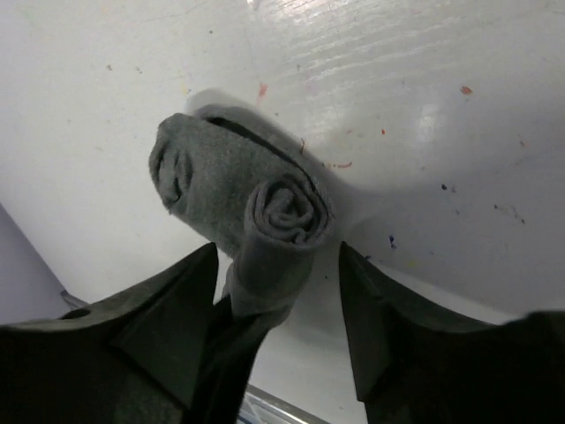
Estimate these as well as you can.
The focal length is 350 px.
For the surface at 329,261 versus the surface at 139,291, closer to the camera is the surface at 139,291.
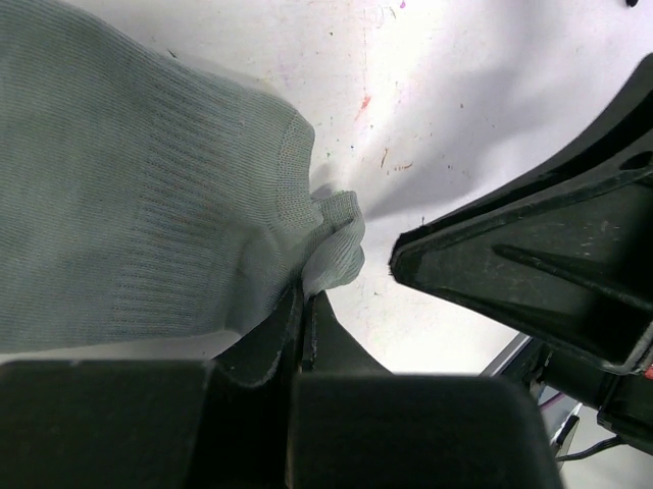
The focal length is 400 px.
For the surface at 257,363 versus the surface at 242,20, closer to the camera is the surface at 257,363.
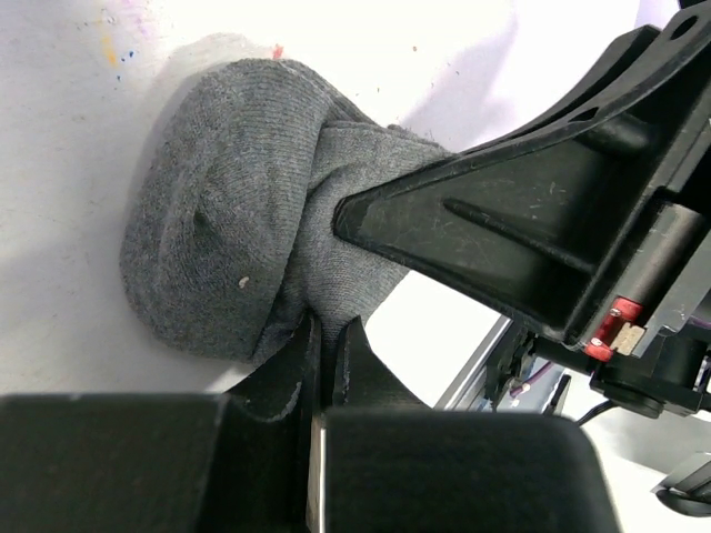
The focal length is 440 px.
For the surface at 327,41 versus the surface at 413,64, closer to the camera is the surface at 327,41.
